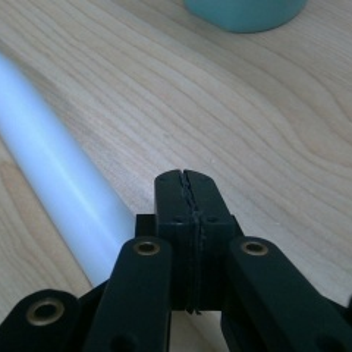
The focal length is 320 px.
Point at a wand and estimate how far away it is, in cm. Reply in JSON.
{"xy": [43, 157], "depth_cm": 13.3}
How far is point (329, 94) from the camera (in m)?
0.146
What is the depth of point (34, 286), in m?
0.120
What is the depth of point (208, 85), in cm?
15.5
